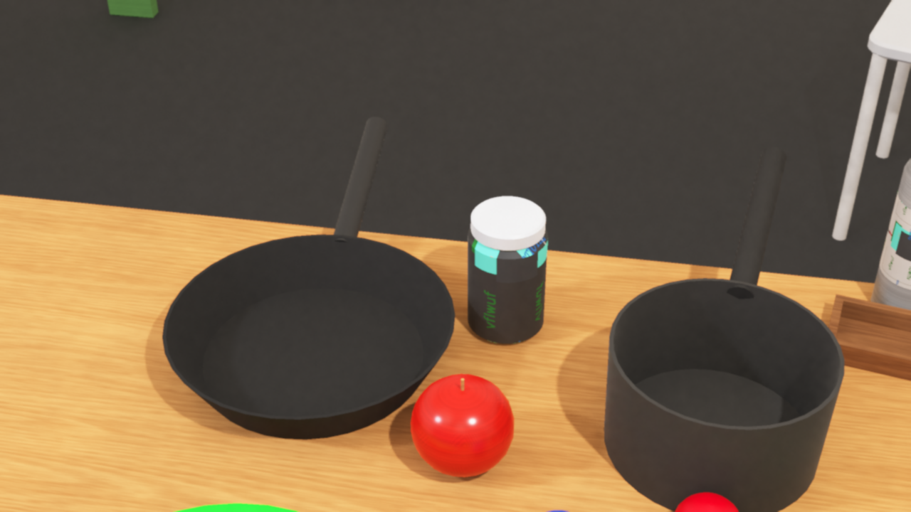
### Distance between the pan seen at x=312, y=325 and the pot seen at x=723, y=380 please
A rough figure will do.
Around 353 mm

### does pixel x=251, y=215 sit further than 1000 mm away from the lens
Yes

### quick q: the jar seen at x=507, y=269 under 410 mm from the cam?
No

